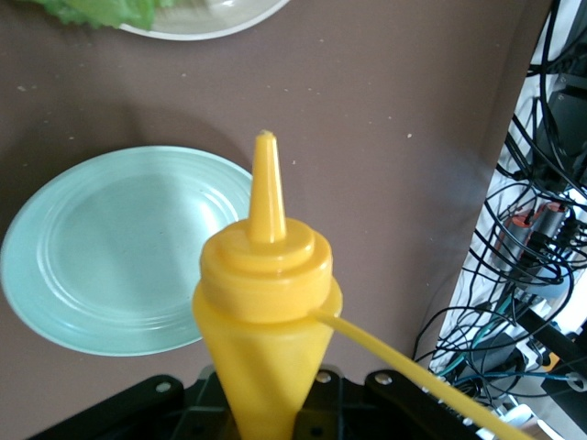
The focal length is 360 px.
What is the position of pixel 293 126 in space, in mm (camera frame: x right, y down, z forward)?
(-2, -78, 293)

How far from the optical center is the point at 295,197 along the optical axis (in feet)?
1.100

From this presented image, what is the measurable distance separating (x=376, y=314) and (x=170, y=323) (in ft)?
1.022

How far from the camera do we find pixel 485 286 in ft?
2.022

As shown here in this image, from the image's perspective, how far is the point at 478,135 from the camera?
0.409 metres

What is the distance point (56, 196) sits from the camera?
0.221m

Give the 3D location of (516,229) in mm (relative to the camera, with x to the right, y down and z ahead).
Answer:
(333, 12, 531)

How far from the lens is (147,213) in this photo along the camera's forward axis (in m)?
0.266

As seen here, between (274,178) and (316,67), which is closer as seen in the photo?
(274,178)

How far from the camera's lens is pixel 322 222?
0.369 metres

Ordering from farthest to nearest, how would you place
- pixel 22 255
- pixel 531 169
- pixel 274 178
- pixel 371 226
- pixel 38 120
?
pixel 531 169
pixel 371 226
pixel 22 255
pixel 38 120
pixel 274 178

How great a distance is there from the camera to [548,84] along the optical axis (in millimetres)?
404

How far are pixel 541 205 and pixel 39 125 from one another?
0.615m

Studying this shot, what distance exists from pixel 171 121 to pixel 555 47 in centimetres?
39.9

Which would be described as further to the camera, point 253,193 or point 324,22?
point 324,22

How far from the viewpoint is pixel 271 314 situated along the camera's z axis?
0.089 m

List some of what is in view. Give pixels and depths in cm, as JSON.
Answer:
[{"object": "bottle", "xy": [266, 274], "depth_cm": 8.9}]

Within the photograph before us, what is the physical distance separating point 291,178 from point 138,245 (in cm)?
13.9
